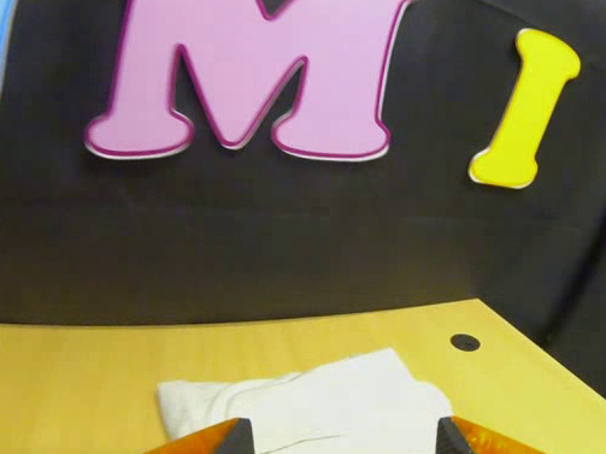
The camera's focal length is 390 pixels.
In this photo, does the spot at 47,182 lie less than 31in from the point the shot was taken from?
yes
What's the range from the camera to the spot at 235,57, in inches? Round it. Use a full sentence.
From the viewpoint of this photo, the spot at 235,57 is 15in away.
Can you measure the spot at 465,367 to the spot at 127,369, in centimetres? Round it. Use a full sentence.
The 3D distance between the spot at 465,367 and the spot at 127,369 comes to 52cm.
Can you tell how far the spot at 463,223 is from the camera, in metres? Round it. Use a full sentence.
The distance between the lens and the spot at 463,223 is 0.59m.
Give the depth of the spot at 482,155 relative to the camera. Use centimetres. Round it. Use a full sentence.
The spot at 482,155 lies at roughly 52cm from the camera.
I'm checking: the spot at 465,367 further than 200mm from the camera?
yes
